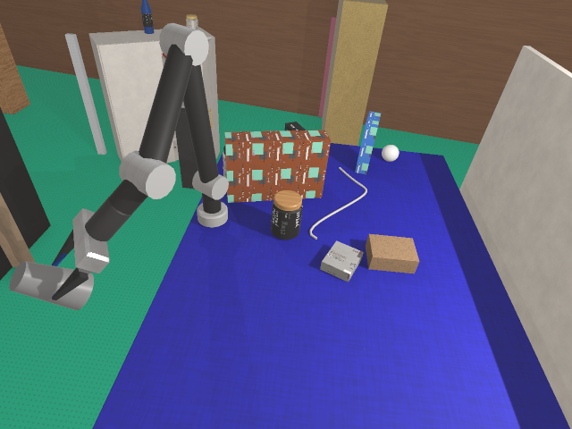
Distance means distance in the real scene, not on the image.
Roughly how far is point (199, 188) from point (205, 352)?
38.5 centimetres

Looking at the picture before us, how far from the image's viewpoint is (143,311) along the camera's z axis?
176.8cm

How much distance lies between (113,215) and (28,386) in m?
1.317

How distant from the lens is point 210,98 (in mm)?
2502

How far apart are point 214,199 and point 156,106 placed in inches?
12.59

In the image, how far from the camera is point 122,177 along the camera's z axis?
59.4 centimetres

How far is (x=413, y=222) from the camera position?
1.030m

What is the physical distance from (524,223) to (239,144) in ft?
2.580

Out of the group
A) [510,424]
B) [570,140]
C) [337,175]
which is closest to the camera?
[510,424]

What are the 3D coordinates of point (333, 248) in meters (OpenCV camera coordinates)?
(0.113, 0.082, 0.884)

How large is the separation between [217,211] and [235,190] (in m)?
0.098

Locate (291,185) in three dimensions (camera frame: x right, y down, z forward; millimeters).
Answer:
(16, -81, 1040)

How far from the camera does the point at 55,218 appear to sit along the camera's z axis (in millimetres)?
2230

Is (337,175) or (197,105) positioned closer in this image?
(197,105)

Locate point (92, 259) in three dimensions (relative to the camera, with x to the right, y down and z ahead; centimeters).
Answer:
(-30.6, 7.1, 59.0)

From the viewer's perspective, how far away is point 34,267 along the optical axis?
623 millimetres

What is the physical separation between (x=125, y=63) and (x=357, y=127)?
161.1 centimetres

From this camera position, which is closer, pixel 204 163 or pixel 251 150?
pixel 204 163

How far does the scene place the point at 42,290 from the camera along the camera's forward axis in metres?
0.626

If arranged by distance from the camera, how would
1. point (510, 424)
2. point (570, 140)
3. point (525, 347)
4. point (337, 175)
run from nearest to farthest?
point (510, 424) < point (525, 347) < point (570, 140) < point (337, 175)

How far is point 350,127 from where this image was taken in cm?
278.4

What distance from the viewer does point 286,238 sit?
0.925m
